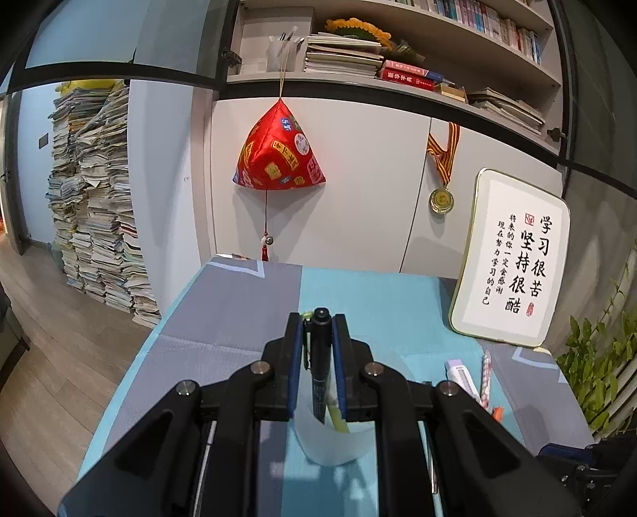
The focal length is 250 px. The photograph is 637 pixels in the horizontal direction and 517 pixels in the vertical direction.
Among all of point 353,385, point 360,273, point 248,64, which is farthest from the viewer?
point 248,64

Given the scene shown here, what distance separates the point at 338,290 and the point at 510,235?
27.4 cm

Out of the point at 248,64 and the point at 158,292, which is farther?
the point at 158,292

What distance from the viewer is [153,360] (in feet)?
0.682

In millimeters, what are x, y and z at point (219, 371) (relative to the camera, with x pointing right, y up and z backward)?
(-104, -116, -219)

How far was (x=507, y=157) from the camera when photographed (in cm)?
46.5

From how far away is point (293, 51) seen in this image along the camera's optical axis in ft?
1.466

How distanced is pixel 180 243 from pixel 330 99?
0.526 meters

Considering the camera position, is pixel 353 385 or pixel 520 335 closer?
pixel 353 385

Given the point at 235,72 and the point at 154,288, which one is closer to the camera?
the point at 235,72

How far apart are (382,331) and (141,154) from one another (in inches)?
26.61

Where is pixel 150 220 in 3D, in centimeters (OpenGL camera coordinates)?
(-47.2, 10.8, -55.5)

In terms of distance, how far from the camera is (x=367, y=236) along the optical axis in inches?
23.93

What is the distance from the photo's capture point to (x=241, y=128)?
1.619 feet

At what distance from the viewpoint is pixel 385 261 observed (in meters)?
0.638

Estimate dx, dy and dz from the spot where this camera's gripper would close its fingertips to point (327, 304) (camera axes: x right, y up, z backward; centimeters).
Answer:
(1.0, -2.8, -20.5)

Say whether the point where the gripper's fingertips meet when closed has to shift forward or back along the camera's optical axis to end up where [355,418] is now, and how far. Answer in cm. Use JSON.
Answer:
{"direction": "back", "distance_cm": 6.6}

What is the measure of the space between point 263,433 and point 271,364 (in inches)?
5.75

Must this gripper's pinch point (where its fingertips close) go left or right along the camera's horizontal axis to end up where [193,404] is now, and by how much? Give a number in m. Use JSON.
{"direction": "left", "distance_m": 0.038}

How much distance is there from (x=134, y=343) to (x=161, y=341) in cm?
82.3

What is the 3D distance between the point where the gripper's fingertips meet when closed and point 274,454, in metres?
0.134

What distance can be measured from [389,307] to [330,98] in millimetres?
463

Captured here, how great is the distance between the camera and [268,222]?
0.608 m

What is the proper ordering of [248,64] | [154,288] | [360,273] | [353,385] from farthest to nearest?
[154,288] → [248,64] → [360,273] → [353,385]

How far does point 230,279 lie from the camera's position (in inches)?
14.34

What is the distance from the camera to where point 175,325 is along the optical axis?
0.261 meters

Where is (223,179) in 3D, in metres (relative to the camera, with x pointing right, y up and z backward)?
(-0.243, 0.201, -0.558)
